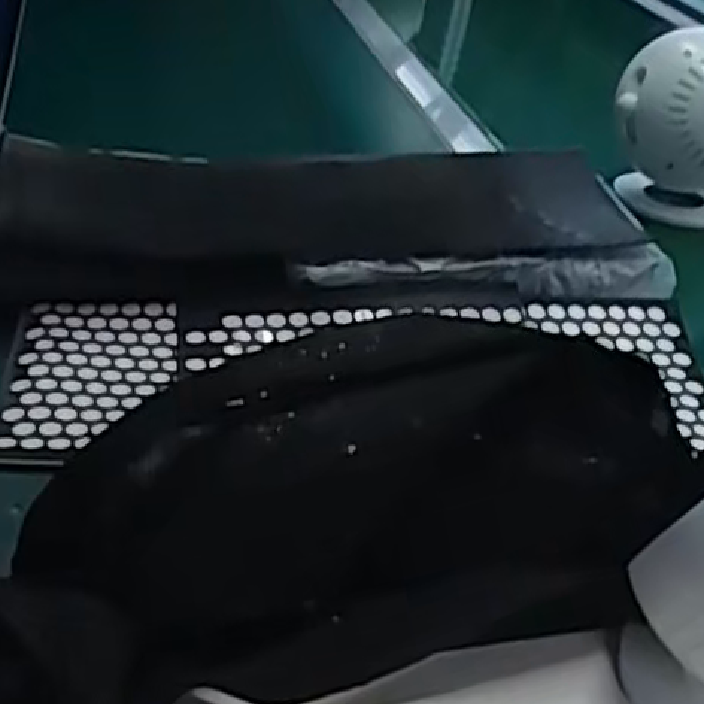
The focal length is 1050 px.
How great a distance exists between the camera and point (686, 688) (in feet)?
1.211

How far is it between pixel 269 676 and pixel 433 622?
5.9 centimetres

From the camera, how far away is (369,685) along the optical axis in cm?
35.2

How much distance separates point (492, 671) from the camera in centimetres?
38.0

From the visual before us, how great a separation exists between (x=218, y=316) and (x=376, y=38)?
1.090 m

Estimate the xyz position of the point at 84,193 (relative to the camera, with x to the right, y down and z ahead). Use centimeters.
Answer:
(-17.1, -10.2, 68.0)

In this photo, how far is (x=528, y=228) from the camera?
2.058ft

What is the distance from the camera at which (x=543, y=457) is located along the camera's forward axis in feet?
1.231

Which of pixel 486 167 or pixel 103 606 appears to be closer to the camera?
pixel 103 606

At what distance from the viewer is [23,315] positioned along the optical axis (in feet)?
1.763

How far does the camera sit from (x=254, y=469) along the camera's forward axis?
1.156 ft

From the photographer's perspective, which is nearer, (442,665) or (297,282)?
(442,665)

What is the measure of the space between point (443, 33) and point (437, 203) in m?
1.508

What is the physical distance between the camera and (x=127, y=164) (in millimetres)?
674

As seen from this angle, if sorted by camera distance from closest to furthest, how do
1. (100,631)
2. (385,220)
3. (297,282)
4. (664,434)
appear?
(100,631), (664,434), (297,282), (385,220)

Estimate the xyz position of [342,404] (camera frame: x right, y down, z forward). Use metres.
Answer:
(-0.003, 0.018, 0.358)

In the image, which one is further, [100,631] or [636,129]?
[636,129]

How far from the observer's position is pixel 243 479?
1.152 feet

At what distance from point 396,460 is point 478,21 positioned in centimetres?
194.7

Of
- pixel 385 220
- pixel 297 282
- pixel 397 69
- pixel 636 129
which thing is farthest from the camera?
pixel 397 69

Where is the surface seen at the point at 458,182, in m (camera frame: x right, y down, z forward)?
(0.066, -0.104, 0.647)

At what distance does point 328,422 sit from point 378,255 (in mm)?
216

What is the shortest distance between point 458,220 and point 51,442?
0.935ft
